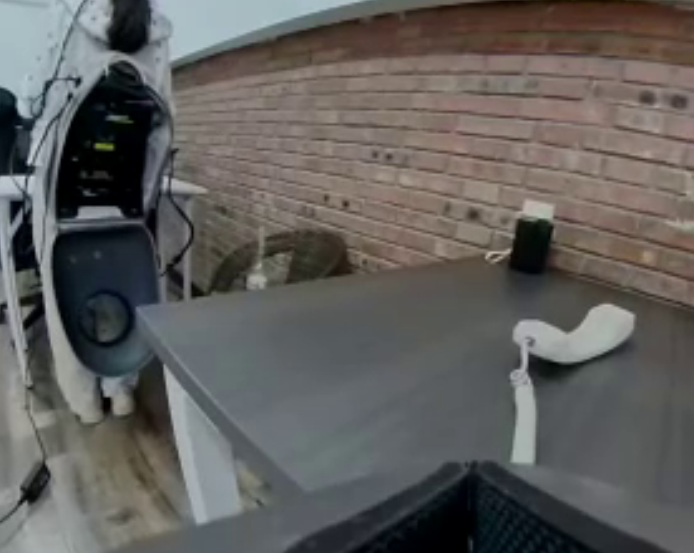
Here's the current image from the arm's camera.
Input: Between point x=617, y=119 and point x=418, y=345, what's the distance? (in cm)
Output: They're about 73.3 cm apart.
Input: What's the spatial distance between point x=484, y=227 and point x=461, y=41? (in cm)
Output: Just about 54.8 cm.
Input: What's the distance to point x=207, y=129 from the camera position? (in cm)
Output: Approximately 214.6 cm.
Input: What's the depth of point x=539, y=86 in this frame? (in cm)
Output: That's 79.1 cm.
